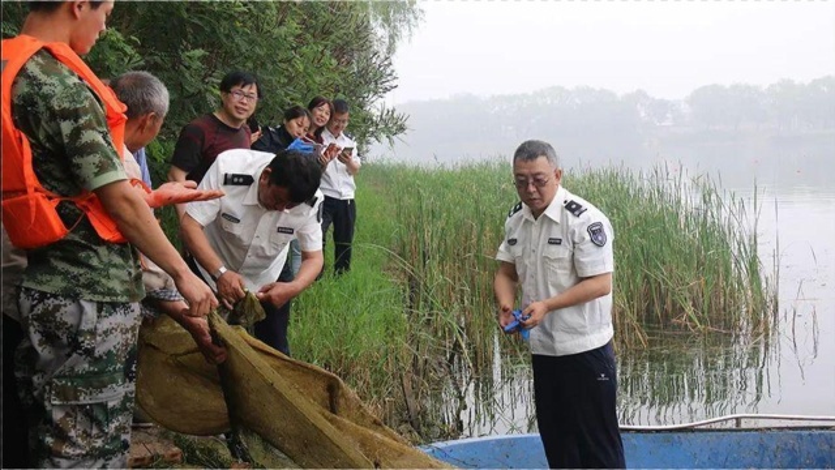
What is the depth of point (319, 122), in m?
6.758
